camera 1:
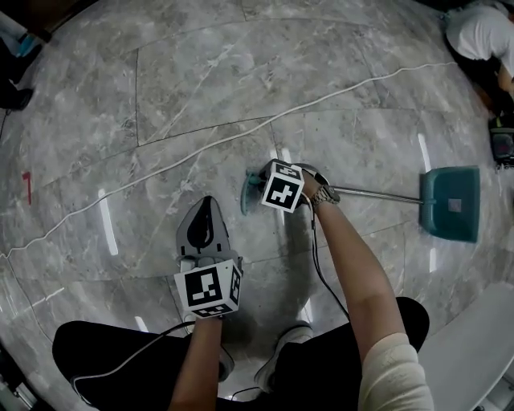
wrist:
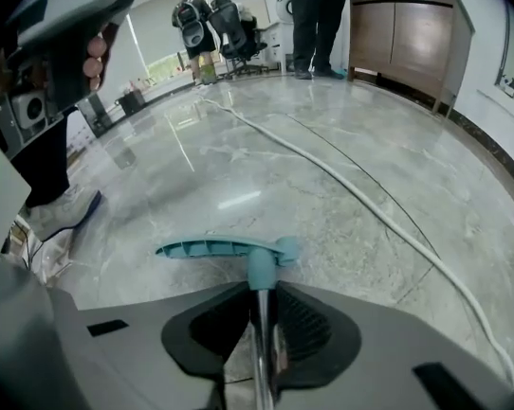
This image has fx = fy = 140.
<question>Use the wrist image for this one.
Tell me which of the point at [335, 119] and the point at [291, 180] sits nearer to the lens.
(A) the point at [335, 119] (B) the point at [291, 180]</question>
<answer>B</answer>
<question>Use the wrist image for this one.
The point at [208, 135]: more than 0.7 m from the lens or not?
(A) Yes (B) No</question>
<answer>B</answer>
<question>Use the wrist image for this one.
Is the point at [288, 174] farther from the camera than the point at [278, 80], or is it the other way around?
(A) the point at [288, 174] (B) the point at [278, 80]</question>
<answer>B</answer>
